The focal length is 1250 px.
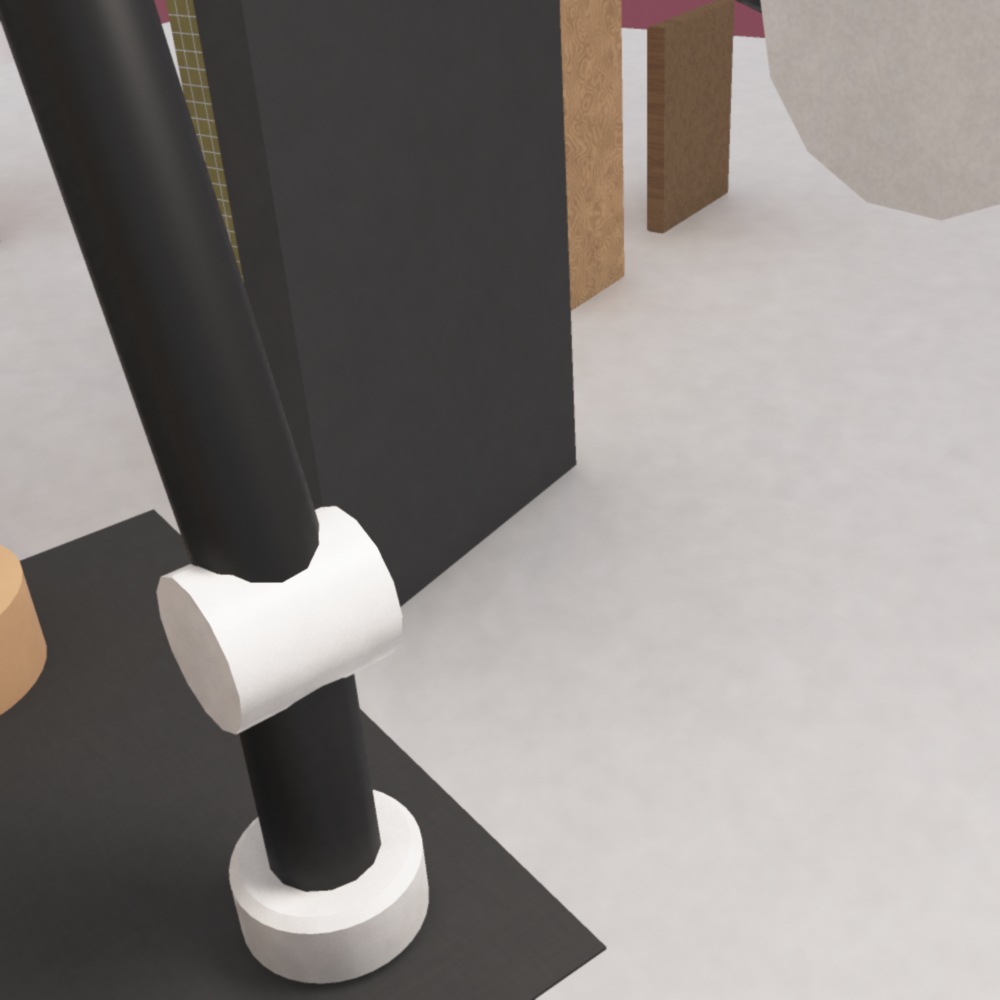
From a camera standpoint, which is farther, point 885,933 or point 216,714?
point 885,933

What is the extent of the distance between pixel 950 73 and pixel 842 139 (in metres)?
0.020

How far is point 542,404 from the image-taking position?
6.249ft

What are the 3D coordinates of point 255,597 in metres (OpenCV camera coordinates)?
(-0.075, 0.030, 0.383)

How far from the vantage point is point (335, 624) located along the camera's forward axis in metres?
0.394

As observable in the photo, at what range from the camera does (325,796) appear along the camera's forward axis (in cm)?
42.9

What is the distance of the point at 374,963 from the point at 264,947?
40mm

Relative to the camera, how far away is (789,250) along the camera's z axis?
2.812 m

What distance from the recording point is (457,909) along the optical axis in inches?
19.06

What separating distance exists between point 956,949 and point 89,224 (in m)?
1.139

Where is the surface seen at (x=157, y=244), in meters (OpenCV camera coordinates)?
(-0.098, -0.073, 0.357)

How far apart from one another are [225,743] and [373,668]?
1.062 m

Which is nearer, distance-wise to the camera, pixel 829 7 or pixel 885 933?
pixel 829 7

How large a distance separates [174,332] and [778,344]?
2.141 metres

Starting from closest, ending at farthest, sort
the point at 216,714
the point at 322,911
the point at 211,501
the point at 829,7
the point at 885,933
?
the point at 829,7
the point at 211,501
the point at 216,714
the point at 322,911
the point at 885,933

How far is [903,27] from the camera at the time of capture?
165 millimetres

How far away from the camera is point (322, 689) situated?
16.05 inches

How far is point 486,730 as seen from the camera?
4.969 feet

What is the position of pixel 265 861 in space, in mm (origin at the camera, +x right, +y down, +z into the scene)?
(-88, 135, 465)

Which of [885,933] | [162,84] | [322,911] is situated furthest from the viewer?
[885,933]

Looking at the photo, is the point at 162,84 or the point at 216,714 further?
the point at 216,714

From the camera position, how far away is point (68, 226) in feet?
10.788

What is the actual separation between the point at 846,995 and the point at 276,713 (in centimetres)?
95.0
